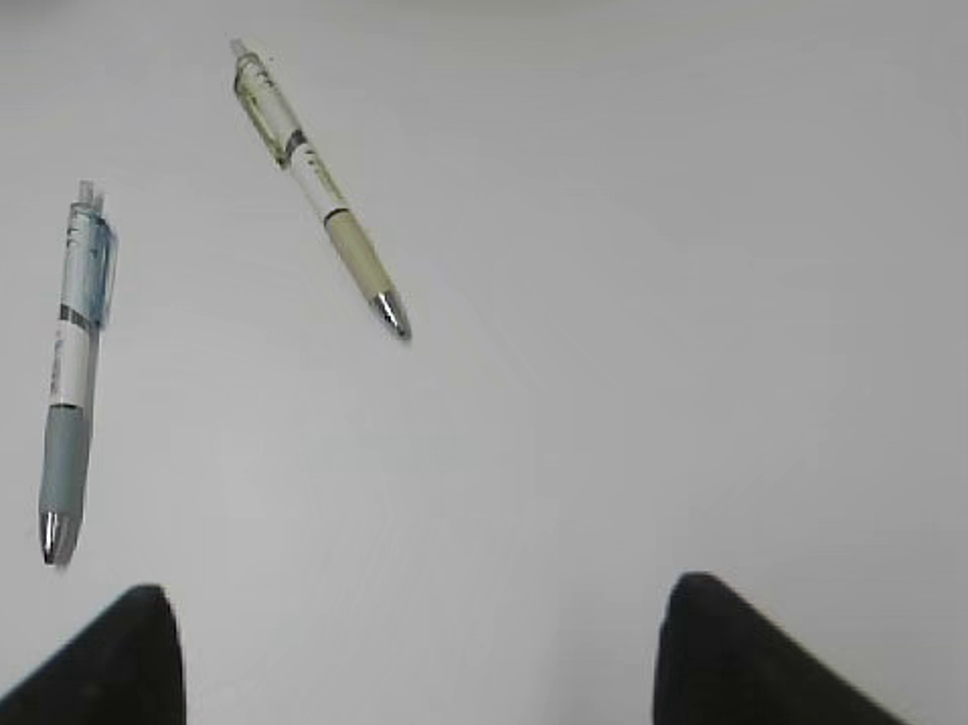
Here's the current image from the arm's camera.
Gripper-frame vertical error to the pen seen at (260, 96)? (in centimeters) Up by 3.8 cm.
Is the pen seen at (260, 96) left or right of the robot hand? Left.
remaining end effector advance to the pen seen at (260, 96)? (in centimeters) Roughly 31.0 cm.
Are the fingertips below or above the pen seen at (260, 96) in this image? Below.
